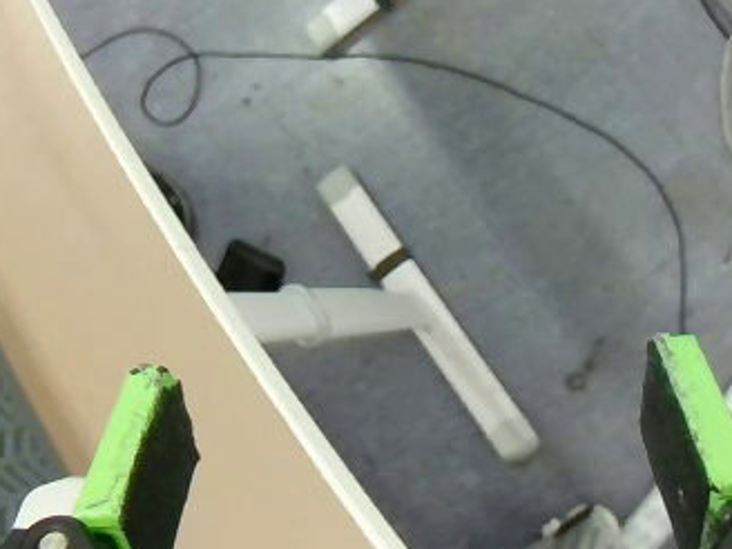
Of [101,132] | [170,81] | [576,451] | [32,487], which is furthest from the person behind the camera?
[170,81]

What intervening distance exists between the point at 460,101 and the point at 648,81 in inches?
11.20

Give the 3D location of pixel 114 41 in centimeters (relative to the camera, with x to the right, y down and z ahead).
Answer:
(-47.7, -42.6, 143.2)

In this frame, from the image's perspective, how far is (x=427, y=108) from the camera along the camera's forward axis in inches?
48.08

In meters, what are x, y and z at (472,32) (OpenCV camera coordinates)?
(0.161, -0.370, 1.199)

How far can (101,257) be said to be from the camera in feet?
1.177

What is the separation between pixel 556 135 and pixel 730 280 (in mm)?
331

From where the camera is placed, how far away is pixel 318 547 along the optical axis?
1.054 ft

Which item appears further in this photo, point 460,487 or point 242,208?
point 242,208

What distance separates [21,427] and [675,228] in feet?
3.146

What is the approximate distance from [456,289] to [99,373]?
0.880m

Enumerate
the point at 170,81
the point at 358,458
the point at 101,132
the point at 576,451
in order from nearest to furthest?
the point at 101,132
the point at 576,451
the point at 358,458
the point at 170,81

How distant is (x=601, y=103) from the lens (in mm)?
1132

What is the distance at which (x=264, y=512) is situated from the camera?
330 mm

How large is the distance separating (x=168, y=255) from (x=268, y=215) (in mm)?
969

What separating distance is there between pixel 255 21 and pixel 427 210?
1.479 ft

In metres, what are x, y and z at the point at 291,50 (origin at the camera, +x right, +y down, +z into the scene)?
(-0.127, -0.368, 1.304)

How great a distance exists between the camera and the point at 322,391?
4.157ft

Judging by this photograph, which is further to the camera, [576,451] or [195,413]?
[576,451]

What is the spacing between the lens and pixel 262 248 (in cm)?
129.9

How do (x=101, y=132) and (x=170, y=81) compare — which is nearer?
(x=101, y=132)

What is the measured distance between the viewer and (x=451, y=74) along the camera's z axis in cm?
120.9

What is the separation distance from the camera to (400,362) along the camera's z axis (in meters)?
1.226
